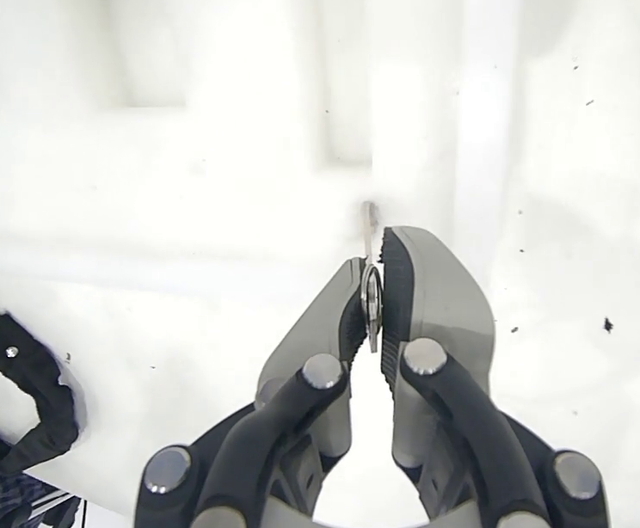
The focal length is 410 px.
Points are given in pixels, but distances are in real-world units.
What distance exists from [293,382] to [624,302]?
0.168 m

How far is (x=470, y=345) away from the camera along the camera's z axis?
0.276ft

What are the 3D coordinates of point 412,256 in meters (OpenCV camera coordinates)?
(0.022, -0.002, 0.100)

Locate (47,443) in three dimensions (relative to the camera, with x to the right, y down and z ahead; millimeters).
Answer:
(-226, 149, 370)

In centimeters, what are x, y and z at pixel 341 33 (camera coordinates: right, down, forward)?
(0.7, -8.2, 14.3)

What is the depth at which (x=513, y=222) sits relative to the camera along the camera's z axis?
0.552 feet

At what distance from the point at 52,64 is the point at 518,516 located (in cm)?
22.9

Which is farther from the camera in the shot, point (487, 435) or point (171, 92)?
point (171, 92)

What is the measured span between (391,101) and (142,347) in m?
0.241

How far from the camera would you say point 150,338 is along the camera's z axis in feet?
0.956

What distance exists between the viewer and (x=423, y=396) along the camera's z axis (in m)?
0.075

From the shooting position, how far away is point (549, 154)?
14.9 cm

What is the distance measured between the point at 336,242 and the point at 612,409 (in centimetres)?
17.3

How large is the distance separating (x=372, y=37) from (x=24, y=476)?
88.9 centimetres

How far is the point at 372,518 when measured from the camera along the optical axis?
30.7 centimetres

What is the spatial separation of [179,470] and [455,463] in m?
0.048

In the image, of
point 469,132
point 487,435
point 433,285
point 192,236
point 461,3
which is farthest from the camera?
point 192,236

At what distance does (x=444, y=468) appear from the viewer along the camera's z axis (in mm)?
74

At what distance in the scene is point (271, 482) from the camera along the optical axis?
0.068 meters

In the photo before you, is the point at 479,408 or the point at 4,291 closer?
the point at 479,408

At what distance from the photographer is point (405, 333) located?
91 mm

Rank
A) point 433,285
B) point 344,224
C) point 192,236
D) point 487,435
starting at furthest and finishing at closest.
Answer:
point 192,236, point 344,224, point 433,285, point 487,435
